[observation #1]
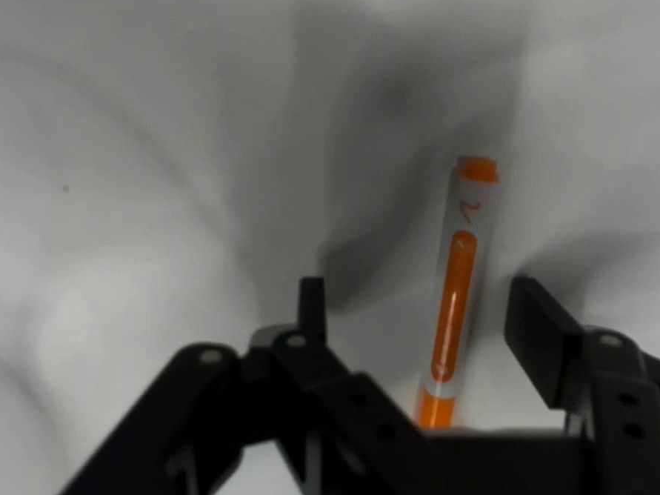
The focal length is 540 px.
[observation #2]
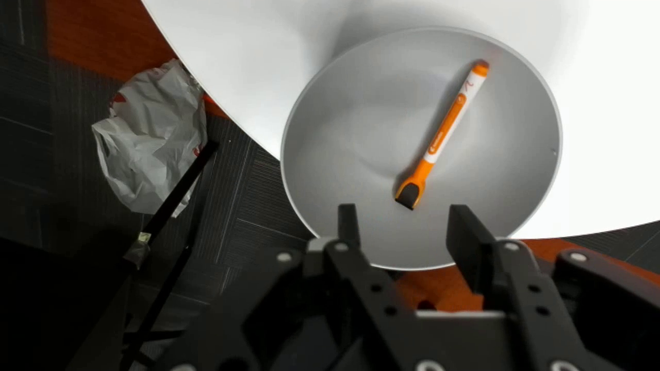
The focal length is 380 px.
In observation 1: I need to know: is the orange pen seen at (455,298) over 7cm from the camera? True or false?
true
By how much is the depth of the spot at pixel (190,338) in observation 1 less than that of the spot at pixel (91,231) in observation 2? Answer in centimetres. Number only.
121.1
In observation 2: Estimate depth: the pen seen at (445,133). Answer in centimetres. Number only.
27.8
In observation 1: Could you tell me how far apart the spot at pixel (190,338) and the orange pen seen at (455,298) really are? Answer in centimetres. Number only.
8.7
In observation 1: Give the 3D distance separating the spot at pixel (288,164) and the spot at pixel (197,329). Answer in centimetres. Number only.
6.4
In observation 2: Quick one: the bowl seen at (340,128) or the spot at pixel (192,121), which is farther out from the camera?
spot at pixel (192,121)
